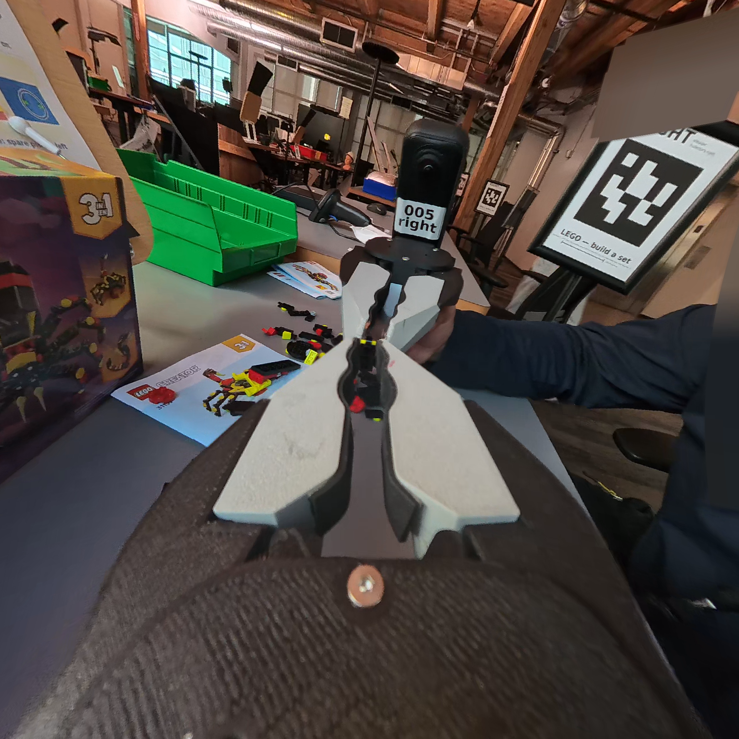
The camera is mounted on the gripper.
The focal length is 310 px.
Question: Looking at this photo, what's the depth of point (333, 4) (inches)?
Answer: 191.0 inches

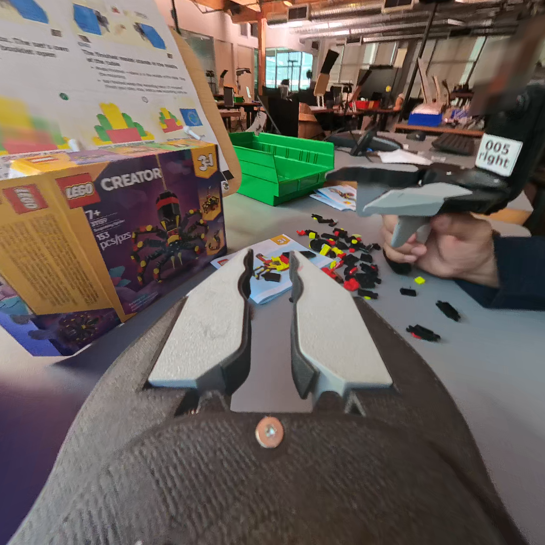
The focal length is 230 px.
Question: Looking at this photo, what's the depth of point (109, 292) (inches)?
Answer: 7.9 inches

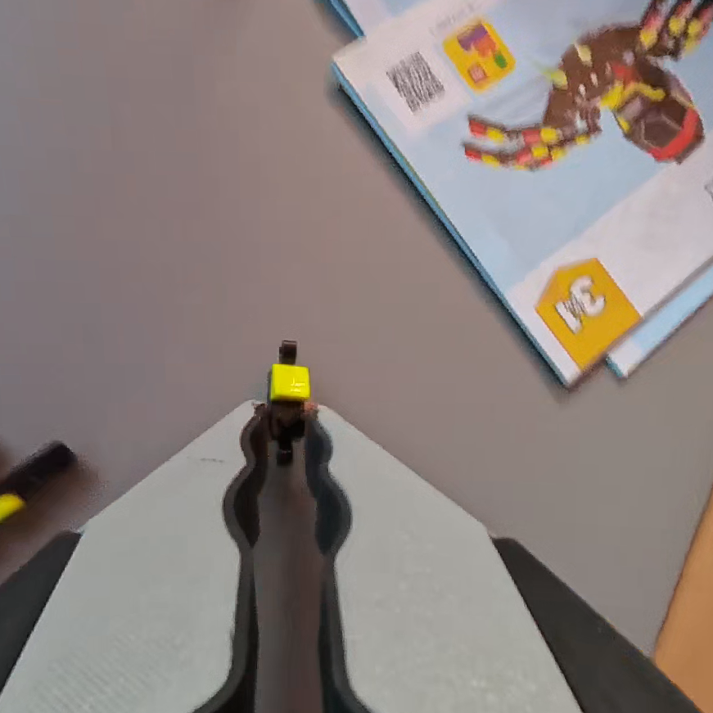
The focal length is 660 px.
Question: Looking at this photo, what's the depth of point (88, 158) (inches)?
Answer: 6.4 inches

